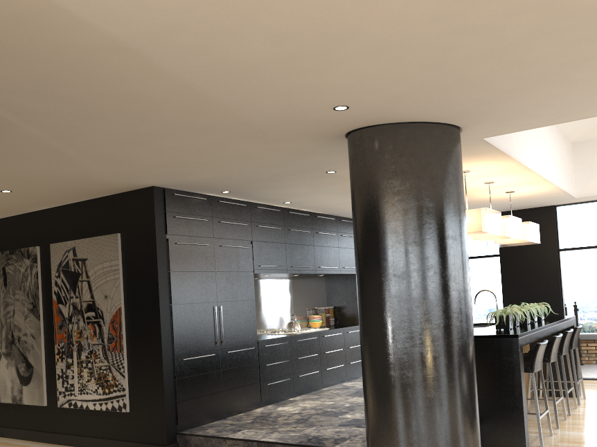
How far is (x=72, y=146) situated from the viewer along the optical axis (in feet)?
15.1

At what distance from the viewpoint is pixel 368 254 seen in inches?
176

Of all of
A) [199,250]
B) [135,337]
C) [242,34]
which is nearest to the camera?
[242,34]

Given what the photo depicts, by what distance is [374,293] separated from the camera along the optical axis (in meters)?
4.42

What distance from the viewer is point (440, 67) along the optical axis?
347cm

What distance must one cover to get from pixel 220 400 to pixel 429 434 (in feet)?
9.88

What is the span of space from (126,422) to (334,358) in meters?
3.46

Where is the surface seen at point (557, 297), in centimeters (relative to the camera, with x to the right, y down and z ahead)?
(405, 116, 952)

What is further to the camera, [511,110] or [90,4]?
[511,110]

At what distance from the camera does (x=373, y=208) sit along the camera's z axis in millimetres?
4482

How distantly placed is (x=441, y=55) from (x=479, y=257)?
24.6 ft

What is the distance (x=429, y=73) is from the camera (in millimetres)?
3553

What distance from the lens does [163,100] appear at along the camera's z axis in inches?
147

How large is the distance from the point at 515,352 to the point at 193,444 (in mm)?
3208

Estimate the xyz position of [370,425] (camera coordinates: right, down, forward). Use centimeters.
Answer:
(53, 148, 439)

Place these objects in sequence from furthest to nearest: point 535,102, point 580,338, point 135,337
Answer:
point 580,338 > point 135,337 > point 535,102

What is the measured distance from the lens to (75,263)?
22.2 ft

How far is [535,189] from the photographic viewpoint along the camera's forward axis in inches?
316

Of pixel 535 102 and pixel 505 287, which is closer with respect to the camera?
pixel 535 102

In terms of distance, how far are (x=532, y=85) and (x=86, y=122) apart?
2.83 metres

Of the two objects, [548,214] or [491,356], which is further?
[548,214]

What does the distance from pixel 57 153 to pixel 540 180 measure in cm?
539

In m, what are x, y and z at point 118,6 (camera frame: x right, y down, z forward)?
(-0.73, -0.87, 2.57)
